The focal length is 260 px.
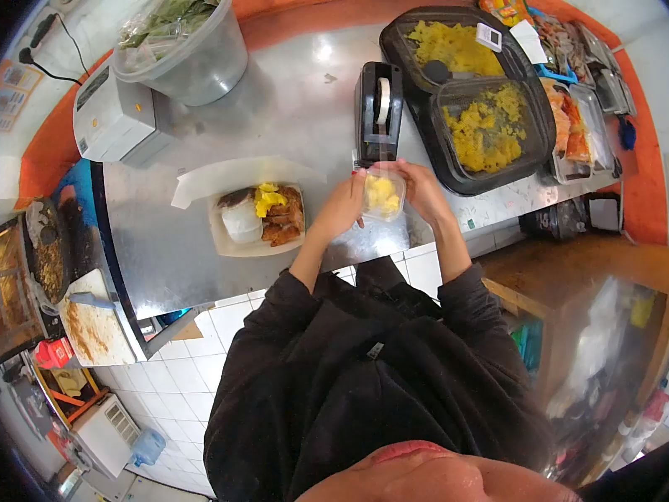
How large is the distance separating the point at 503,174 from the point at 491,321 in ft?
1.02

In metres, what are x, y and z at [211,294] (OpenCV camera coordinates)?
(-0.278, 0.098, 0.528)

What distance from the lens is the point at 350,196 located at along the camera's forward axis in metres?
0.38

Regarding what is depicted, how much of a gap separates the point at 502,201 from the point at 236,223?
1.900 feet

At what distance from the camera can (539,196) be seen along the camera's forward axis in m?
0.49

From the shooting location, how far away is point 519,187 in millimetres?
497

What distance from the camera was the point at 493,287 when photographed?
3.058 feet

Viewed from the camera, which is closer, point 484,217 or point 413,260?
point 484,217

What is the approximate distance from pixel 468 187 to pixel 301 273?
0.37 m

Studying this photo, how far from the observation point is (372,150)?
1.353 ft

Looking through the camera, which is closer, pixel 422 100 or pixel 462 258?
pixel 462 258

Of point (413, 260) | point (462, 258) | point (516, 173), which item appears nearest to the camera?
point (462, 258)

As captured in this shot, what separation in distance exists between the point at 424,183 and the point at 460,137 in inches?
8.22

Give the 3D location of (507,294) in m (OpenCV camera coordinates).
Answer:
(0.680, 0.178, 0.842)

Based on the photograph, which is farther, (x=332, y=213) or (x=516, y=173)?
(x=516, y=173)

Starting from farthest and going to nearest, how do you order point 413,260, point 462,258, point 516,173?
point 413,260, point 516,173, point 462,258

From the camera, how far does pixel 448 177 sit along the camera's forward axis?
48.3 cm

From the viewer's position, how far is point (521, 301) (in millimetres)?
774

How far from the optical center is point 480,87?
0.43 metres

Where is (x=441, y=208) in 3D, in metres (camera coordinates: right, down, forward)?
(0.161, -0.064, 0.363)

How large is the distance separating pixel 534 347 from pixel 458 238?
1.22 m

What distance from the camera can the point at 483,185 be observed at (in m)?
0.46

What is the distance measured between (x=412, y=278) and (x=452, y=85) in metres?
1.12
